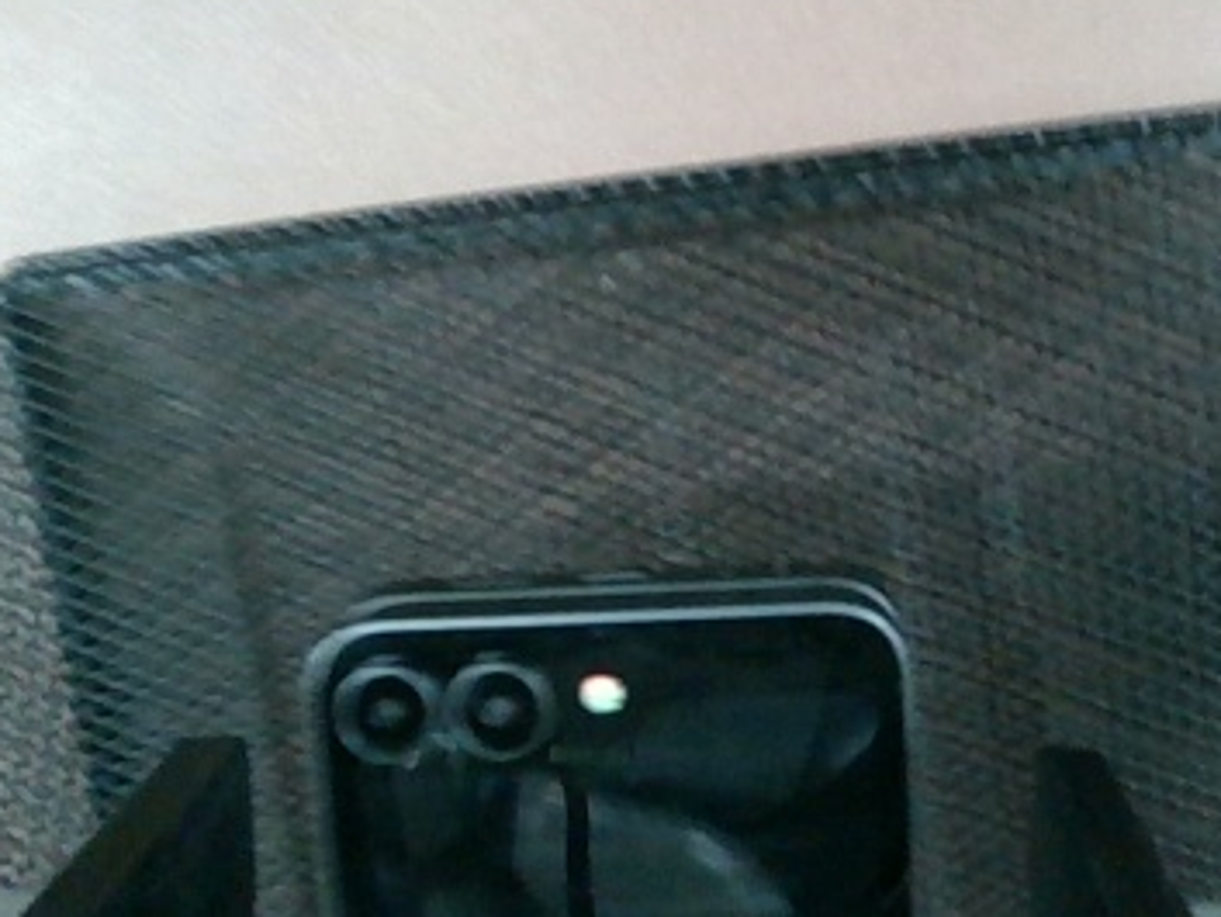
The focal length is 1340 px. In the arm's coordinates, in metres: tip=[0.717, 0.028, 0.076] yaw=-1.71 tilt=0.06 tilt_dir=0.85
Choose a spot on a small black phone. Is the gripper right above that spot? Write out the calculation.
Small black phone: at (610, 842)
Where the gripper would land: (653, 780)
Gap right in the picture ≈ -0.004 m
Gap up in the picture ≈ -0.003 m
Picture right, in the arm's axes = (cos(yaw), sin(yaw)) = (cos(-1.71), sin(-1.71)) = (-0.139, -0.990)
Picture up, in the arm's axes = (-sin(yaw), cos(yaw)) = (0.990, -0.139)
Move = gap right · picture right + gap up · picture up = -0.004 · (-0.139, -0.990) + (-0.003) · (0.990, -0.139) = (-0.002, 0.004) m
New position = tip + move = (0.717, 0.028) + (-0.002, 0.004) = (0.715, 0.032) m
Distance to move = √((-0.002)² + 0.004²) = 0.004 m
Lined up (within 0.02 m)? 0.004 < 0.02, so yes
